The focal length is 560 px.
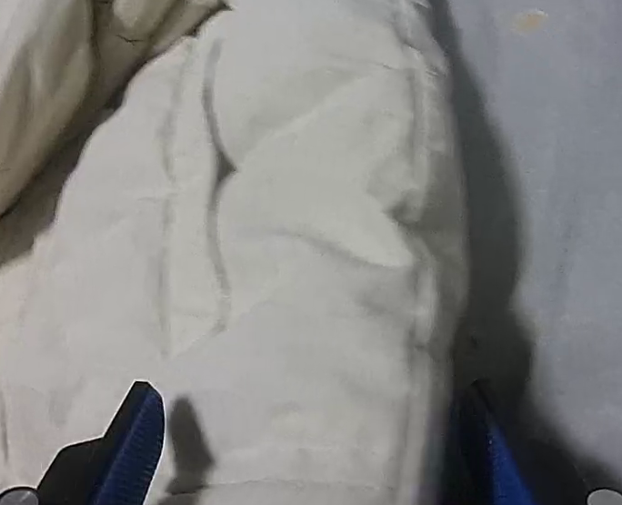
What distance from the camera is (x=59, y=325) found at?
212mm

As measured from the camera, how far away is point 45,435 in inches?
7.22

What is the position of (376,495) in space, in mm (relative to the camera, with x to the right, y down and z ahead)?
(11, 41, 88)

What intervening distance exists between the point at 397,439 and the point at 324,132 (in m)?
0.092

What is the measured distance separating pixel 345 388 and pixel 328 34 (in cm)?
11.6

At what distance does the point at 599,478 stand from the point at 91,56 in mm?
300

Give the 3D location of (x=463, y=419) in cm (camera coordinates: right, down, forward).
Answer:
(3.2, 3.5, 11.0)

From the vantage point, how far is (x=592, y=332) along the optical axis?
12.3 cm

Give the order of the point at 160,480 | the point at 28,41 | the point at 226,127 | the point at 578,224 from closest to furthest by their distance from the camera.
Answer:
the point at 160,480, the point at 578,224, the point at 226,127, the point at 28,41

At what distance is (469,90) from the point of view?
177 millimetres

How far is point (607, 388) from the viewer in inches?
4.55

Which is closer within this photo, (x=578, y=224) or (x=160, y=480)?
(x=160, y=480)

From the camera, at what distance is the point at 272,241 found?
0.453 ft

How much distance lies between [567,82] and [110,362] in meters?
0.171

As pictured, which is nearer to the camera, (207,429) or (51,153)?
(207,429)

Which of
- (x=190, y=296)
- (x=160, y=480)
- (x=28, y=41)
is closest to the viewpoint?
(x=160, y=480)

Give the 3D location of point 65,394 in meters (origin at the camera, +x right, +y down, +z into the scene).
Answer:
(-0.089, 0.051, 0.184)

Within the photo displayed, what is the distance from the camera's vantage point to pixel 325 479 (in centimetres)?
9.4

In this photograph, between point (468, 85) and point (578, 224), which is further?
point (468, 85)

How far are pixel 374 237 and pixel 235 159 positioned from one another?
75 mm

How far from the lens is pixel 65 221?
0.261 meters

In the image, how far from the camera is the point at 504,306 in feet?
0.466
